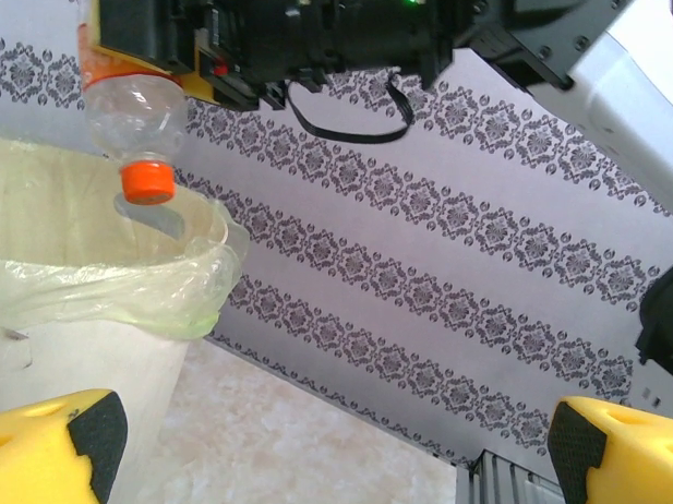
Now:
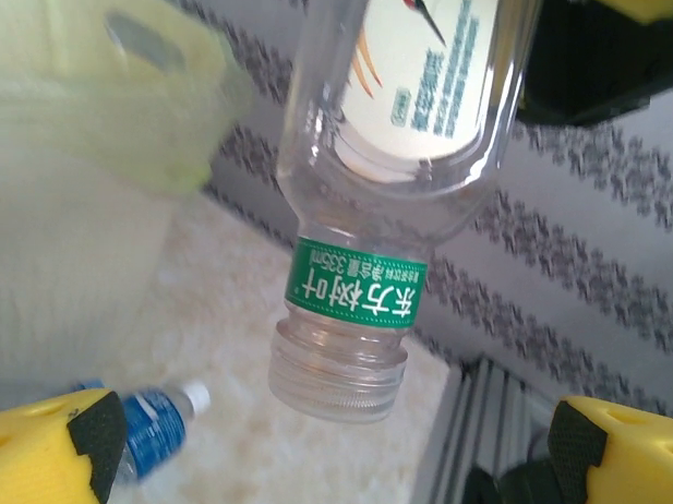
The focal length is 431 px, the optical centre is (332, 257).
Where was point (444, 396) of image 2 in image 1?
[457, 499]
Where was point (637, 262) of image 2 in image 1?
[598, 335]
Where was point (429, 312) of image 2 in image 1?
[423, 414]
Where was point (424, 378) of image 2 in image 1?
[434, 483]
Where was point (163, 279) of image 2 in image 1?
[165, 423]
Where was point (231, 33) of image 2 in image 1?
[208, 188]
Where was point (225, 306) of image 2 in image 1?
[229, 441]
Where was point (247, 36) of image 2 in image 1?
[222, 189]
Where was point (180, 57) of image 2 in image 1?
[181, 221]
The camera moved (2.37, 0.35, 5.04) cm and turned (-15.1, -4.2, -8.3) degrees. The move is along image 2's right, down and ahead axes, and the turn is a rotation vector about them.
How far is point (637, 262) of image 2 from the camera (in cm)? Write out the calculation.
Same point in image 1: (598, 335)
Lens distortion: small
Corrected for the turn = (598, 335) rotated by (15.1, 4.2, 8.3) degrees = (630, 263)
Shift in x = 630 - 637 = -7 px, too small to triangulate
Depth by eye ≈ 54.6 cm
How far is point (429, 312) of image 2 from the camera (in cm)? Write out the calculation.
Same point in image 1: (423, 414)
Lens distortion: small
Corrected for the turn = (423, 414) rotated by (15.1, 4.2, 8.3) degrees = (435, 309)
Shift in x = 435 - 429 = 6 px, too small to triangulate
Depth by eye ≈ 70.1 cm
